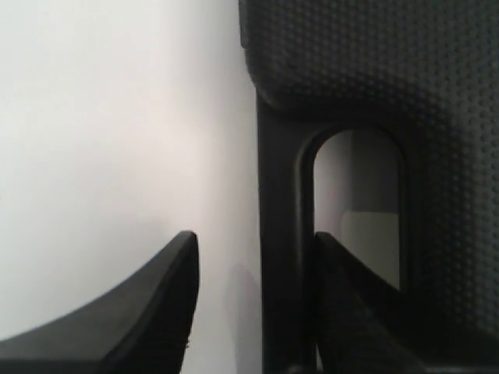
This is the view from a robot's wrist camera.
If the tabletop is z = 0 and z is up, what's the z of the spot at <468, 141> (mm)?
45 millimeters

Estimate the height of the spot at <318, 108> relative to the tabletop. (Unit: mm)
43 millimeters

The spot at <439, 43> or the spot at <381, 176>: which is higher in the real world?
the spot at <439, 43>

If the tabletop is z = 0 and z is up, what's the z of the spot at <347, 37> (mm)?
46 millimeters

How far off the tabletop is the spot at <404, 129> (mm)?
42 millimeters

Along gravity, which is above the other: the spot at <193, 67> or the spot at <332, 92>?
the spot at <332, 92>

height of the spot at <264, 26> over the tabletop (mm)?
47 millimeters

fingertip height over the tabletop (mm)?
25 millimeters

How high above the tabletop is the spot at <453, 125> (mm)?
45 millimeters

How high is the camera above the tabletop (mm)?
141 millimeters

